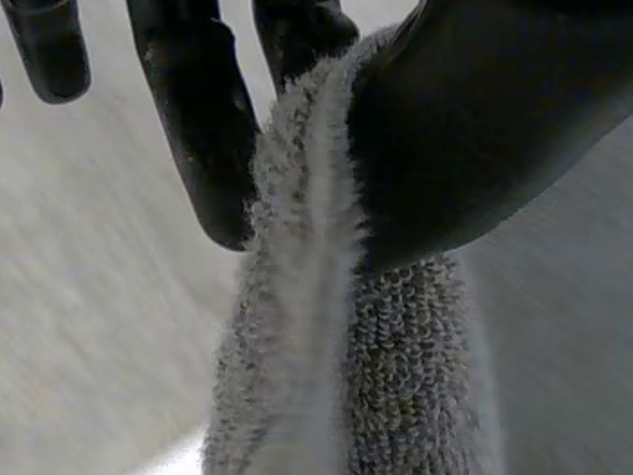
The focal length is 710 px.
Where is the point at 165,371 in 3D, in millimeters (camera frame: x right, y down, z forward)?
(-146, 129, 668)

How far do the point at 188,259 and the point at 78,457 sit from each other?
0.215 meters

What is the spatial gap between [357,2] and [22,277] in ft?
1.622

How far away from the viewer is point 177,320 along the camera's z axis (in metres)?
0.683

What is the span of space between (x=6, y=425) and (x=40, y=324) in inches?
3.67

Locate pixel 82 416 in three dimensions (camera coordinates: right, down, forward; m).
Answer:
(-0.214, 0.163, 0.623)

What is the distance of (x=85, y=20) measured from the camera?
68.6 centimetres

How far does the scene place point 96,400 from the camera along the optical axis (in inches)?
24.89

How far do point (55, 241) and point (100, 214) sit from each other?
1.97 inches

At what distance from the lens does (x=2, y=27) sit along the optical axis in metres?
0.644

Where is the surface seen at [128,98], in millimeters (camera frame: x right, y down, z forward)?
(-184, -135, 696)

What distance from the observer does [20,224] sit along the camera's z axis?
0.625 meters

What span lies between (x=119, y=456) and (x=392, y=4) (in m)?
0.600

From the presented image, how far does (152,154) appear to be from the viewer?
0.698m

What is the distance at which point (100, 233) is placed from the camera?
660 mm

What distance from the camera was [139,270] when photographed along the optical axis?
2.207ft

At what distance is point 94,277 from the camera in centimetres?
65.0
